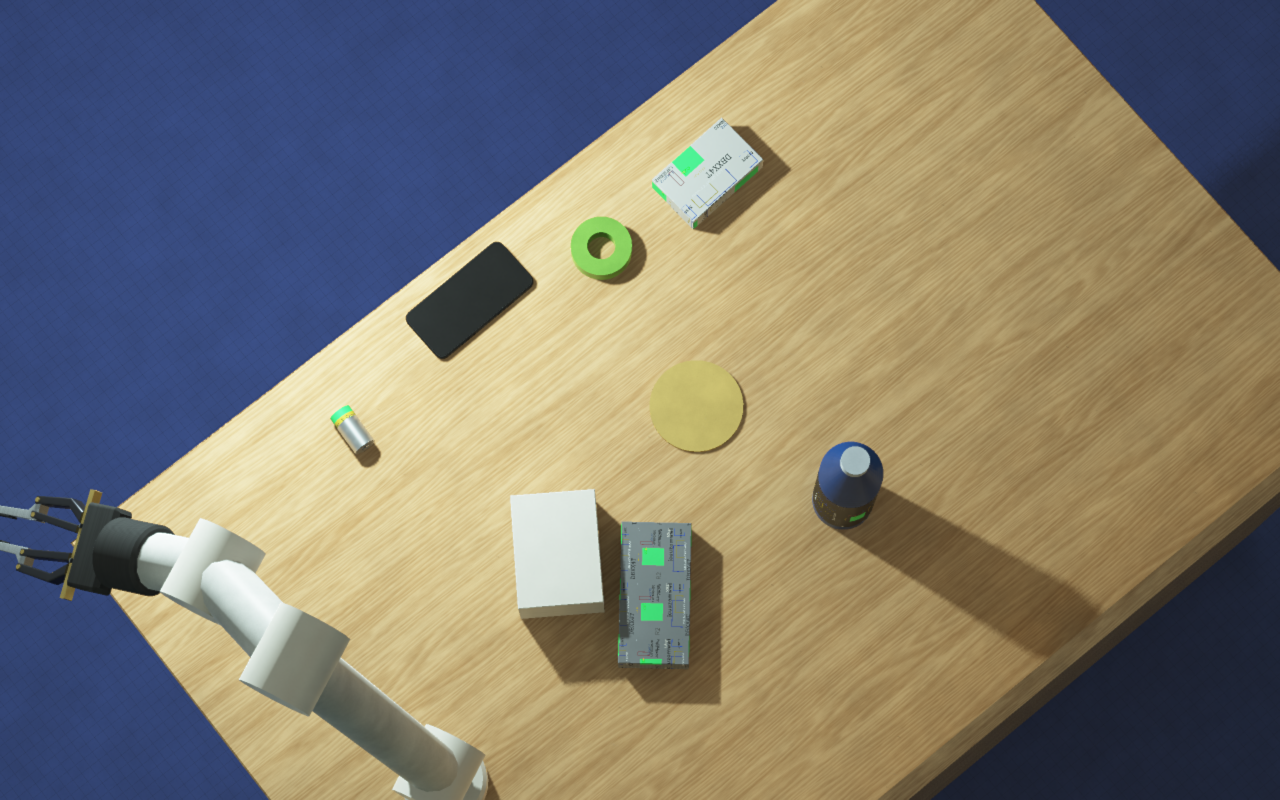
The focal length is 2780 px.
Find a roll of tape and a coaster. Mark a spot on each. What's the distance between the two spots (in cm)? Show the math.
Roll of tape: at (596, 231), depth: about 313.3 cm
Coaster: at (696, 406), depth: about 309.9 cm
Gap in the image plane: about 22.7 cm
Depth gap = 313.3 - 309.9 = 3.4 cm
Total distance = sqrt(gap in the image plane^2 + depth gap^2) = sqrt(22.7^2 + 3.4^2) = 23.0 cm
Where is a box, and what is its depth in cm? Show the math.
Location: (557, 554)
Edges: (552, 492), (561, 615)
Size in the image = sqrt((561 - 552)^2 + (615 - 492)^2) = 123 px
Physical size: about 13.3 cm
Depth = focal length * physical size / size in the image = 2780 * 13.3 / 123 = 300.6 cm
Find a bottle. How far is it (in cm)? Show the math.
Location: (847, 485)
Edges: (817, 475), (876, 495)
Size in the image = sqrt((876 - 817)^2 + (495 - 475)^2) = 62 px
Physical size: about 6.5 cm
Depth = focal length * physical size / size in the image = 2780 * 6.5 / 62 = 291.5 cm
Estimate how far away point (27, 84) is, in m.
4.053
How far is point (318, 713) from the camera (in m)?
2.536
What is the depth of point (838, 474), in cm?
291.2
